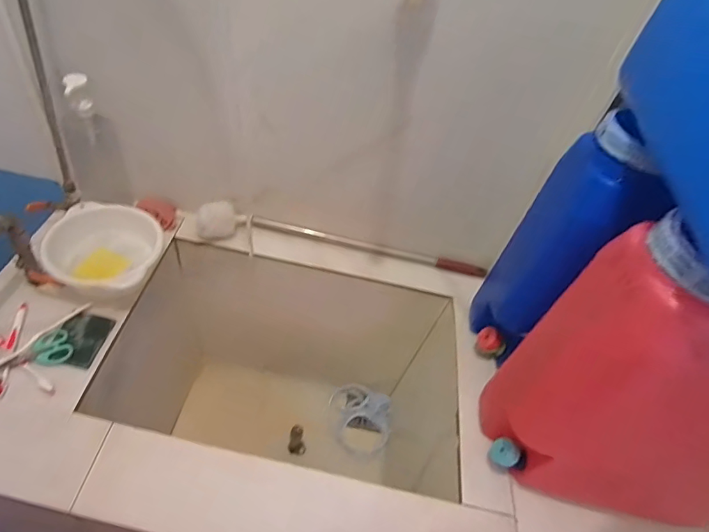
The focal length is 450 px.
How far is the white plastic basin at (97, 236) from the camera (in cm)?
83.8
